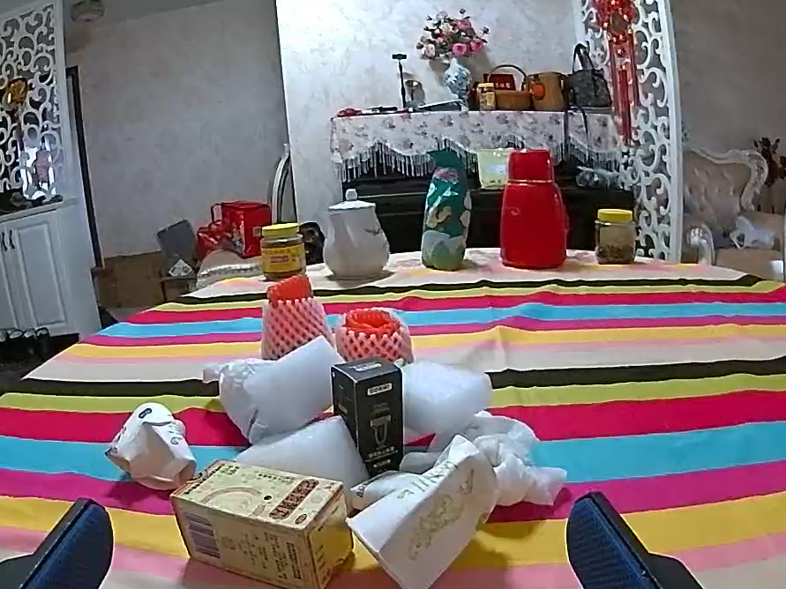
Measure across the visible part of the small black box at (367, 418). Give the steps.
Actual size ≈ 4.6 cm
Endpoints: (342, 420), (404, 416)
Size in the image = √((404 - 342)² + (420 - 416)²) = 62 px
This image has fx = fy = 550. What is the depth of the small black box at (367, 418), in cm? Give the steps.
Depth = focal length · actual size / size in the image = 550 · 4.6 / 62 = 40.8 cm
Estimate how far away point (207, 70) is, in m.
3.70
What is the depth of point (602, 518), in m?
0.10
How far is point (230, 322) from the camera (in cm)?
84.0
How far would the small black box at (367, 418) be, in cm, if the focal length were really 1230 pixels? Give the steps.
Depth = focal length · actual size / size in the image = 1230 · 4.6 / 62 = 91.3 cm
